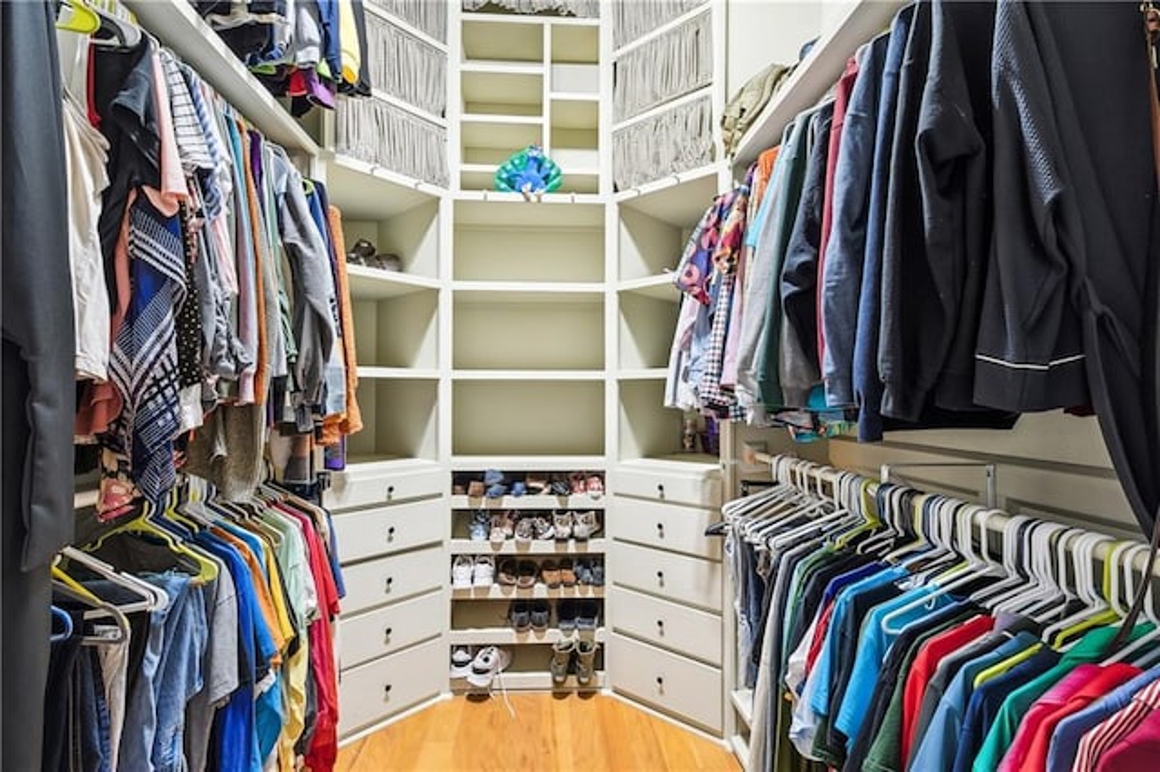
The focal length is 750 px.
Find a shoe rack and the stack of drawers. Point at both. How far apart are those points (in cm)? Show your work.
Shoe rack: at (528, 580), depth ≈ 292.7 cm
Stack of drawers: at (666, 591), depth ≈ 275.9 cm
Gap in the image plane ≈ 51.6 cm
Depth gap = 292.7 - 275.9 = 16.8 cm
Distance = √(gap in the image plane² + depth gap²) = √(51.6² + 16.8²) = 54.3 cm
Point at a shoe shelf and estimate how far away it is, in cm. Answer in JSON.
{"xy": [513, 636], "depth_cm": 293.5}
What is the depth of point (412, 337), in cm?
304.7
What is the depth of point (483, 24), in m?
3.093
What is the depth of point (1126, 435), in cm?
109.4
